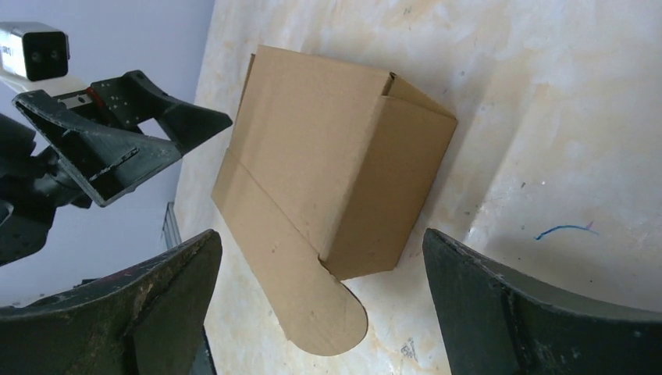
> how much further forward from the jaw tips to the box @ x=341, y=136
4.5 cm
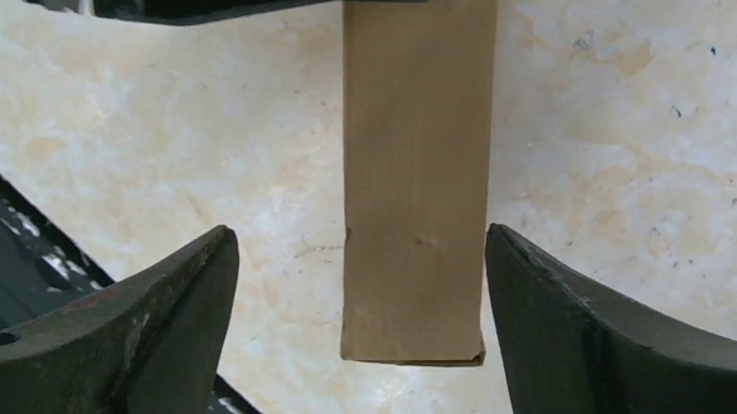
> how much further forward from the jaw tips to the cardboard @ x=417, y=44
6.5 cm
